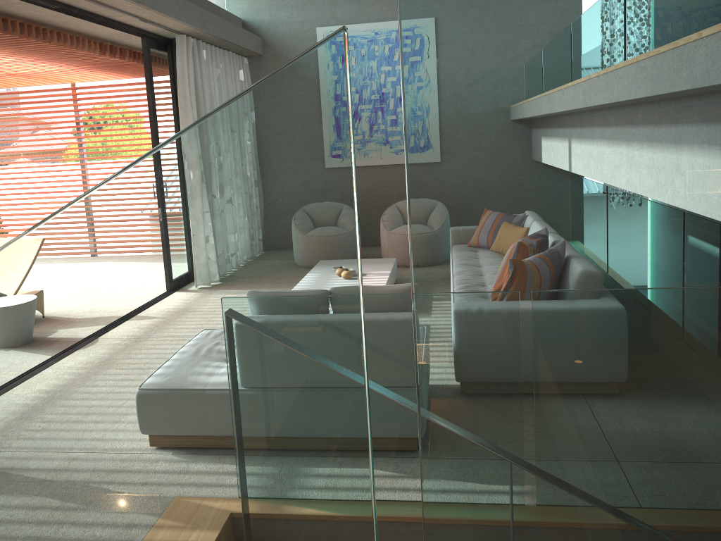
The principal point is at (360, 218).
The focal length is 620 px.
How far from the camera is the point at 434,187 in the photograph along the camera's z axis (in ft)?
1.73

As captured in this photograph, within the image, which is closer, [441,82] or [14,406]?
[441,82]

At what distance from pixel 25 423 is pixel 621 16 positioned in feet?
2.16

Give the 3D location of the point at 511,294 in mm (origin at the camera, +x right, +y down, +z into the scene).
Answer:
(129, 65, 532)

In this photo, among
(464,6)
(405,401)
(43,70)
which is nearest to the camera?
(464,6)

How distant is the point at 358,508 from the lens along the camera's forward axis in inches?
22.8

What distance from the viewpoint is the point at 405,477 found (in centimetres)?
284

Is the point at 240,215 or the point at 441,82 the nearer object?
the point at 441,82

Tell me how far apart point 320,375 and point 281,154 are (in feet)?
0.66

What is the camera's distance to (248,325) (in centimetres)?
57

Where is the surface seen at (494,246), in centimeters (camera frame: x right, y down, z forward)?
(11, 2, 53)

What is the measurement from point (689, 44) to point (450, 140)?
0.20 meters

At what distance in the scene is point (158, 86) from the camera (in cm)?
723

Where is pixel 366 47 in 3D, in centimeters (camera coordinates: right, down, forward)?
(9, -248, 903)

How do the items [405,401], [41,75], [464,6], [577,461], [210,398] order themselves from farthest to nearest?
[41,75], [405,401], [210,398], [577,461], [464,6]

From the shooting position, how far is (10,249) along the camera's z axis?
0.59 m

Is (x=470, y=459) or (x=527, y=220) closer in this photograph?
(x=527, y=220)

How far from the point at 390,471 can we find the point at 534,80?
2665 millimetres

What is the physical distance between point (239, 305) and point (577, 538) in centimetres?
37

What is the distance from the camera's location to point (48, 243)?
0.59m

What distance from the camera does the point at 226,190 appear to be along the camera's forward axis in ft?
1.82

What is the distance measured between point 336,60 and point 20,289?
1.22 feet

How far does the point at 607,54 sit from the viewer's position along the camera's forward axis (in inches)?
19.5
